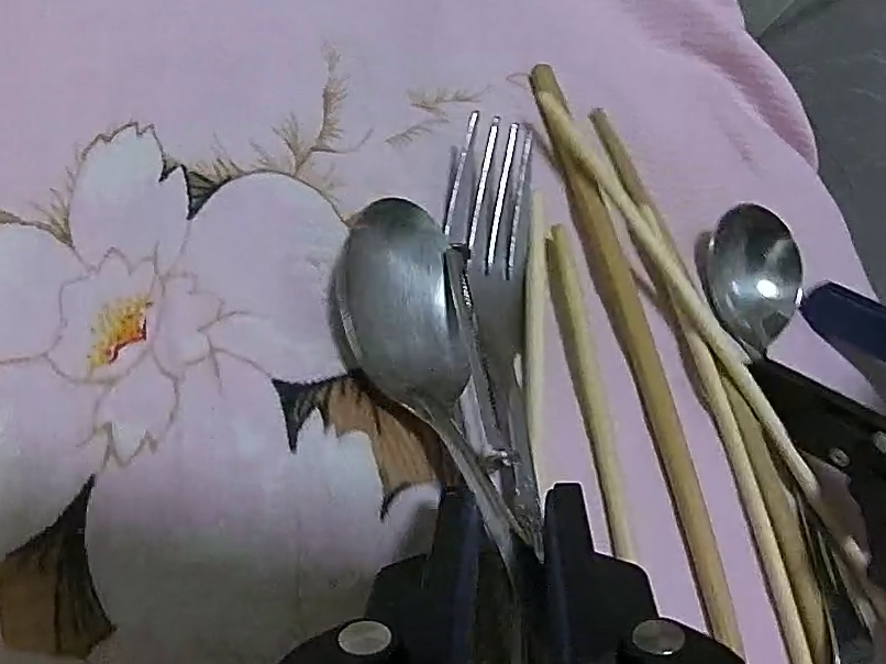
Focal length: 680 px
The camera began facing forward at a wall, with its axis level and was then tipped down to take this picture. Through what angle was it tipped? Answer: 54°
